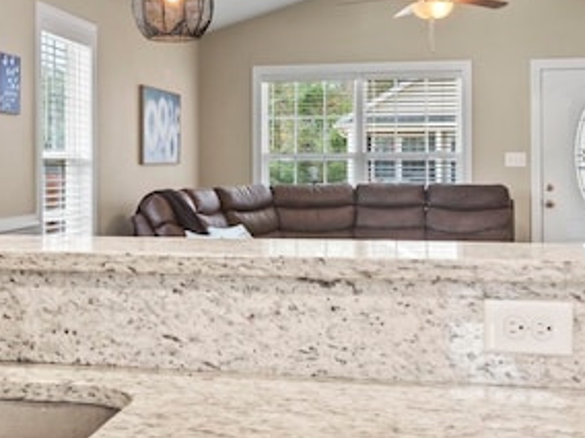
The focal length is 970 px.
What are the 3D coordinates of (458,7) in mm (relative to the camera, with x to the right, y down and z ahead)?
(1402, -1815, 8436)

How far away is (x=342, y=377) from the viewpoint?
4.90ft

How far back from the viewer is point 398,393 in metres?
1.42

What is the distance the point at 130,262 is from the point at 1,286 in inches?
9.4

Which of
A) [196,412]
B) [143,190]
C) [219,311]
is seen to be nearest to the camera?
[196,412]

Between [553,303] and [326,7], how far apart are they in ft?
24.4

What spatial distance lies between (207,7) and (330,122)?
4833 mm

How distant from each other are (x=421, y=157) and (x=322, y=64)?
1.18 m

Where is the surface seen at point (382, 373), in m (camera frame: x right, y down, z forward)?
(0.13, 0.23, 1.49)

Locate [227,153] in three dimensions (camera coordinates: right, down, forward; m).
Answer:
(-0.59, -0.60, 8.84)

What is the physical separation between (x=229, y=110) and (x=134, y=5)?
192 inches

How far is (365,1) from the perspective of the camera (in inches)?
307

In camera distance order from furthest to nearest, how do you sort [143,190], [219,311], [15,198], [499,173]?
[499,173] → [143,190] → [15,198] → [219,311]

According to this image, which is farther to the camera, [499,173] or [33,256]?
[499,173]

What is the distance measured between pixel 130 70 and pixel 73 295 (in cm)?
546

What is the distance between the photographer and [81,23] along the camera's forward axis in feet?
18.8

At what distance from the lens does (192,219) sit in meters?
6.23

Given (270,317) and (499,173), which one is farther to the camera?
(499,173)

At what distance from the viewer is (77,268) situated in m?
1.51

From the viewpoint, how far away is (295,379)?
1.49 meters

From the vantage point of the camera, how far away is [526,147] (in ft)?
27.8

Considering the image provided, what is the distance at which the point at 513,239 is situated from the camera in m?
8.04

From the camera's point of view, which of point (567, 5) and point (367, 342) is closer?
point (367, 342)
